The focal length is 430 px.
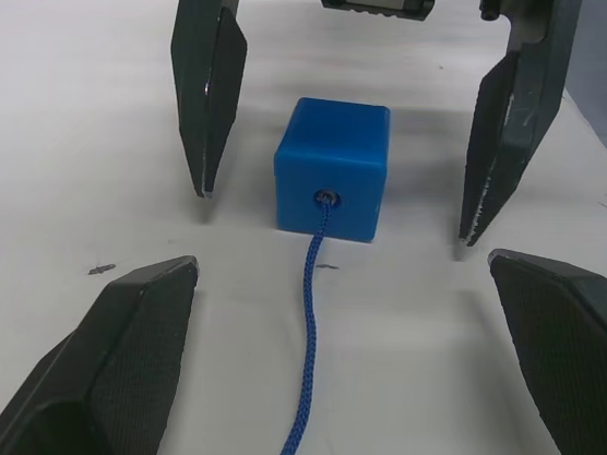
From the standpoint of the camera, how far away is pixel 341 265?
4.70 inches

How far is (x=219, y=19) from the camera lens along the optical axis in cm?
11.4

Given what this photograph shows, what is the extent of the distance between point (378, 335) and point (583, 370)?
46 millimetres

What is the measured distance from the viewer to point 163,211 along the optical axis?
0.133m

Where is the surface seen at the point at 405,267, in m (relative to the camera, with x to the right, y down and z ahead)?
(0.028, 0.011, 0.119)

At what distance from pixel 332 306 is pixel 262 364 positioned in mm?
23

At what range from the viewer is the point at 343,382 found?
97 millimetres

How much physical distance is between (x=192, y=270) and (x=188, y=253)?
30mm

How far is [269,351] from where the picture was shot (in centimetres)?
10.2

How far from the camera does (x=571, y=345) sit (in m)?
0.070

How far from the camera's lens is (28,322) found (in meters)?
0.107

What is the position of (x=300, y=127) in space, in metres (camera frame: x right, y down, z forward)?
(-0.001, -0.028, 0.120)

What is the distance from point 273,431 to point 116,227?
7.6 cm

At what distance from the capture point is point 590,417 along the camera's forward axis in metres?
0.066

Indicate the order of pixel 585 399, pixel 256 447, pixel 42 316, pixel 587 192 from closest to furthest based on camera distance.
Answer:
pixel 585 399 < pixel 256 447 < pixel 42 316 < pixel 587 192

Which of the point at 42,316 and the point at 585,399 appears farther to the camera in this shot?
the point at 42,316

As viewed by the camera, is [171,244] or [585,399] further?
[171,244]
